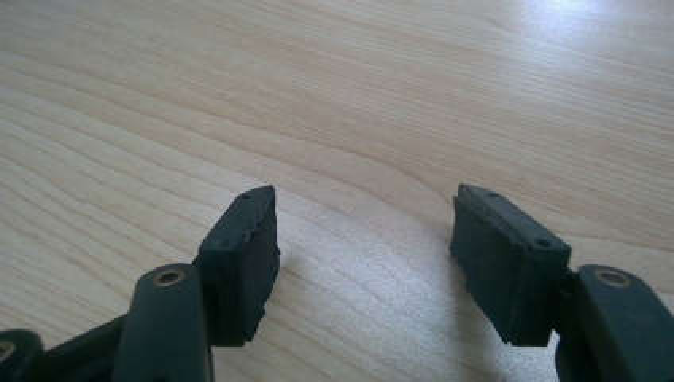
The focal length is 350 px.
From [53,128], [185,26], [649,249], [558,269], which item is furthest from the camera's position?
[185,26]

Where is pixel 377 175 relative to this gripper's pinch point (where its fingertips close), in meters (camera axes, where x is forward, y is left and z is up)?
(0.013, -0.006, 0.012)

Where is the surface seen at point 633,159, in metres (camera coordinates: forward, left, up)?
(0.119, -0.103, 0.011)

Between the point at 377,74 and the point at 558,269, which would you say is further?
the point at 377,74

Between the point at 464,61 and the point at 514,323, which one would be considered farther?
the point at 464,61

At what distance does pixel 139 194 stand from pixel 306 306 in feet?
0.261

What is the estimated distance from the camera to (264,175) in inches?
5.15

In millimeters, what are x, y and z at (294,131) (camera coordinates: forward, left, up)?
(141, 17, 24)

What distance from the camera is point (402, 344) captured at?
0.096 metres

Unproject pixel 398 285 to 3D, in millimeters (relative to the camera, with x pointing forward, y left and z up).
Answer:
(104, -19, -29)

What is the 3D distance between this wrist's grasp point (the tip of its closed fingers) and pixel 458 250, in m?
0.031

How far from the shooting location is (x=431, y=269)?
4.17 inches

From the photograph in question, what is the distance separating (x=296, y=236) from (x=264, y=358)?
1.50 inches

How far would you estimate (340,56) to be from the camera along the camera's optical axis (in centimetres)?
16.3

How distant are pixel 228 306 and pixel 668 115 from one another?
164 millimetres

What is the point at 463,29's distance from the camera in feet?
0.540

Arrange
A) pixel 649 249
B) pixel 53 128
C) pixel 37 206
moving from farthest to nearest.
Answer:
1. pixel 53 128
2. pixel 37 206
3. pixel 649 249

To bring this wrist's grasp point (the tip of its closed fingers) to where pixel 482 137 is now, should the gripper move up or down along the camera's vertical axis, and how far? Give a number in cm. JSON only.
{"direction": "up", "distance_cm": 2.6}

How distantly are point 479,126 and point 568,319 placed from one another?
3.38 inches

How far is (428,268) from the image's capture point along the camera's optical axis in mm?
106

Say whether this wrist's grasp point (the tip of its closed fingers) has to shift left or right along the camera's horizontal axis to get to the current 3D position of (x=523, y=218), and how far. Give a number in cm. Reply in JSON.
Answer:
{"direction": "right", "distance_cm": 3.2}

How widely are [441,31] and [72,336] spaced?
0.189 meters

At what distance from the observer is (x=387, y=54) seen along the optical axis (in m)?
0.160

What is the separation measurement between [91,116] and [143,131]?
3.2cm

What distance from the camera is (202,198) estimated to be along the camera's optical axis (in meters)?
0.128

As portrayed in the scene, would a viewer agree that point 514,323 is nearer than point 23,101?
Yes

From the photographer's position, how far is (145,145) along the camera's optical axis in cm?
14.5
